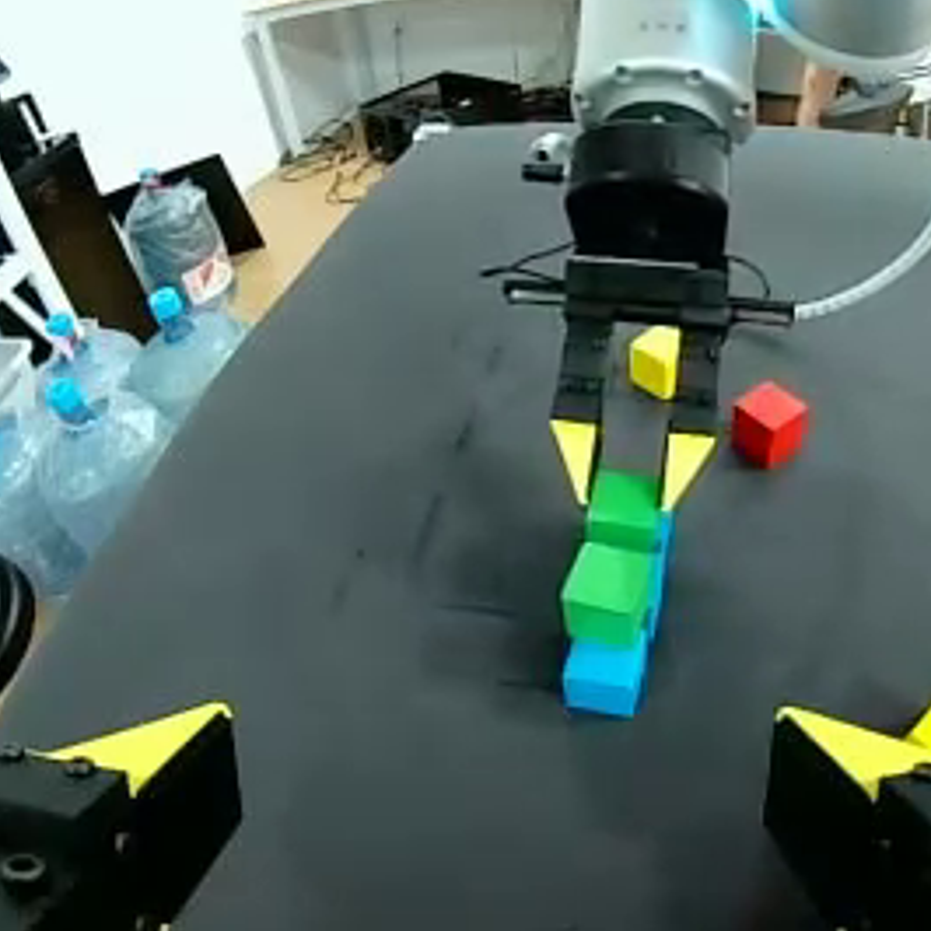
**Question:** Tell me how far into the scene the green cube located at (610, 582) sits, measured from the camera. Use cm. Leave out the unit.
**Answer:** 29.2

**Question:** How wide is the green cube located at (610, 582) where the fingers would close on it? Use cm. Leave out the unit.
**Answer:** 3.4

